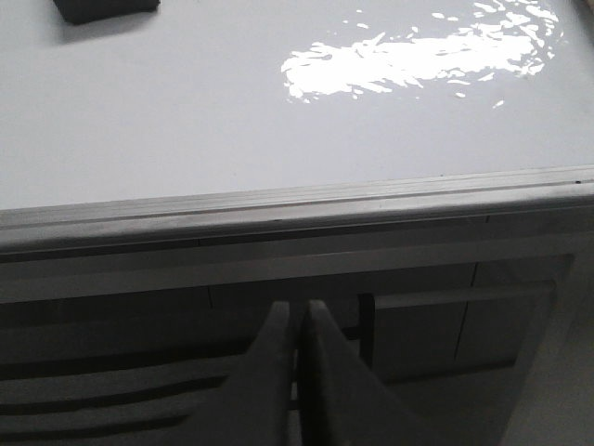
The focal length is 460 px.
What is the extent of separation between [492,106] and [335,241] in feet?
0.39

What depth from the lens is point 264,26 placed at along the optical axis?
26.7 cm

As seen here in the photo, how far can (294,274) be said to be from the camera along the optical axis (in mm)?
286

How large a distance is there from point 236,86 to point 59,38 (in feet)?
0.34

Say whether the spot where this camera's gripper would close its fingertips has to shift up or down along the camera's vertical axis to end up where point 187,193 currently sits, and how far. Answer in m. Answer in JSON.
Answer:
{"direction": "up", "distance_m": 0.039}

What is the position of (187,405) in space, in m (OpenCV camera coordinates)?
(-0.095, 0.172, 0.394)

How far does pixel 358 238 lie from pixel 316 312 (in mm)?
156

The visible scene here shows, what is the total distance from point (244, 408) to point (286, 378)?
0.039ft

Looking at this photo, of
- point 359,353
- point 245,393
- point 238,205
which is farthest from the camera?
point 359,353

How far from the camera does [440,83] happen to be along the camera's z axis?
26.4 centimetres

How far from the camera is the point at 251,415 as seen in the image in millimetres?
66

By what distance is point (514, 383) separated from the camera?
0.43 meters

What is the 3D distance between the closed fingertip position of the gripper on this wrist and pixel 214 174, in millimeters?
149

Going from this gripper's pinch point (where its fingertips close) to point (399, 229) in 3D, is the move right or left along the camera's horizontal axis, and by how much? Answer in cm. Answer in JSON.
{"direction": "right", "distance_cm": 5.7}

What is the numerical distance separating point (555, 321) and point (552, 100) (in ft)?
0.67

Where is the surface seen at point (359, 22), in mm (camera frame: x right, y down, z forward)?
(36, -107, 270)

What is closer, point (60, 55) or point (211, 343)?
point (60, 55)

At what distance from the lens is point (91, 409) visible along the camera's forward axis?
1.250ft

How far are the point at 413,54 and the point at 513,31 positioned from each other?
61 mm

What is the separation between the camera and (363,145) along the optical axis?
0.840ft

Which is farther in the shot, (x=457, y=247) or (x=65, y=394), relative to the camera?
(x=65, y=394)

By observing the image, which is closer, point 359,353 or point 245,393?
point 245,393

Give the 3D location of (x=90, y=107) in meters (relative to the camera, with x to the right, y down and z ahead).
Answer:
(-0.114, -0.054, 0.254)

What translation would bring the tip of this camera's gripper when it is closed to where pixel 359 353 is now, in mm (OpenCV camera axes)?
(52, 91, 265)

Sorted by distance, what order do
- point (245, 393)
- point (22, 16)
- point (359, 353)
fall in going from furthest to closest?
point (359, 353) → point (22, 16) → point (245, 393)

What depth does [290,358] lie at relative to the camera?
0.09 metres

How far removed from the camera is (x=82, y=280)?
0.854 ft
